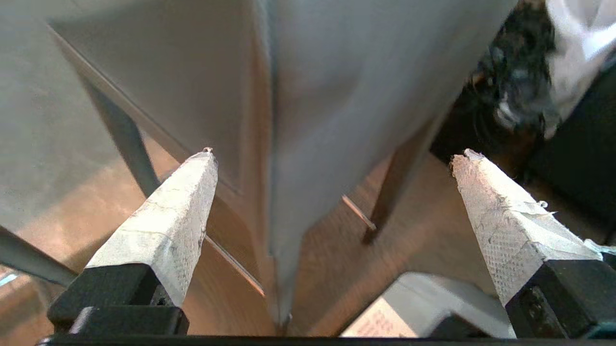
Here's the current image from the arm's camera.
- Estimate the distance from the camera to the point at [539, 80].
- about 79.4 centimeters
- Give me the depth of the point at [120, 61].
- about 37.2 centimeters
- Does the point at [309, 93] lie farther from the camera than the point at [479, 76]?
- nope
- Which is the far one, the point at [469, 306] or the point at [562, 183]?
- the point at [562, 183]
